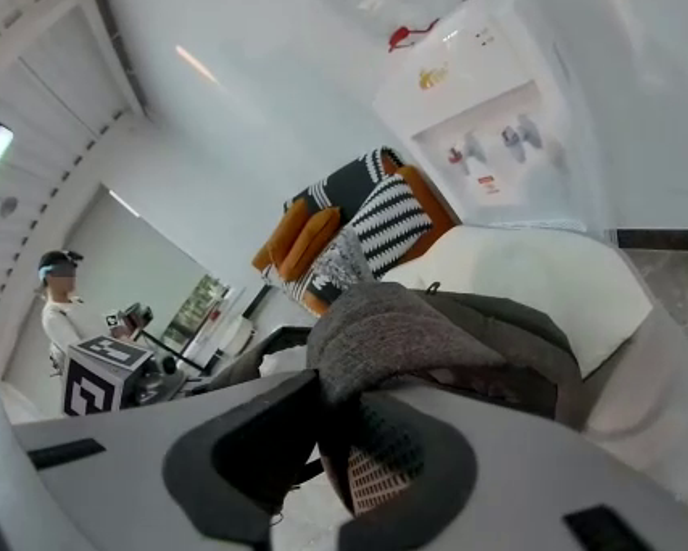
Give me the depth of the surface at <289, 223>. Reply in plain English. Depth: 4.7 feet.
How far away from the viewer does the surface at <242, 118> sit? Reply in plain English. 4.1 feet or so.
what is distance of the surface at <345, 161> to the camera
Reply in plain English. Somewhere near 3.7 feet.
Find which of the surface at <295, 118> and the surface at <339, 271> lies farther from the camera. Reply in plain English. That would be the surface at <295, 118>.
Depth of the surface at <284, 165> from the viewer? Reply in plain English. Roughly 5.0 feet from the viewpoint.
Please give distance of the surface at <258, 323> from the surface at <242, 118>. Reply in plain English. About 6.9 feet, straight-line.
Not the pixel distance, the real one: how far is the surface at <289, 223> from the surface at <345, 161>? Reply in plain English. About 1.7 feet apart.
